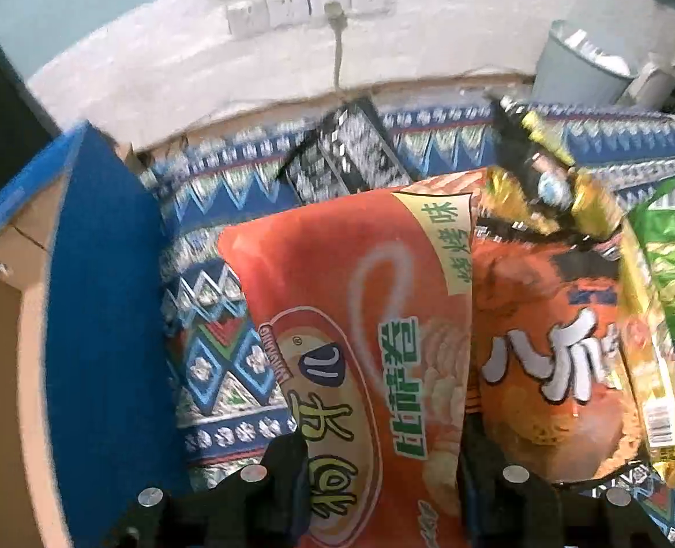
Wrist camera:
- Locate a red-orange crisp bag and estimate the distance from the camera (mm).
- [362, 365], 88mm
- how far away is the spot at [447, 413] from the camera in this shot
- As far as I can tell, the spot at [447, 413] is 80mm from the camera.
